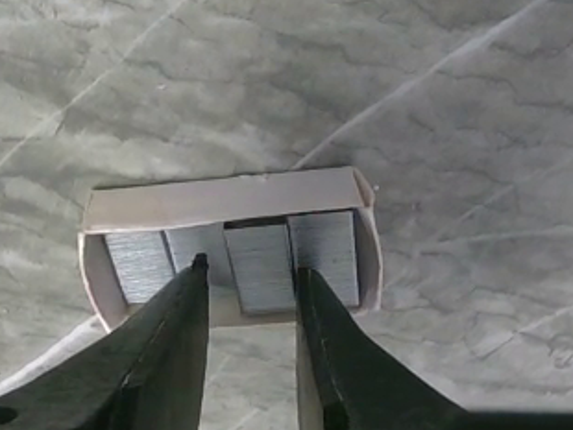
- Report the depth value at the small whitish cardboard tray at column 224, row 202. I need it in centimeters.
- Around 14.3 cm.
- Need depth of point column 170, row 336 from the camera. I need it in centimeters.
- 10.7 cm or so.
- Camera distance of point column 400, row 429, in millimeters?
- Approximately 71 mm.
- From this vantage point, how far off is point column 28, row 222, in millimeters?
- Roughly 155 mm from the viewpoint.
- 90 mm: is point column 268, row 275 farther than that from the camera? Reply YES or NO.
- YES
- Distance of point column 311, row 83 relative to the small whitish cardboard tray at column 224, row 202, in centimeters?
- I'd say 2.9 cm.
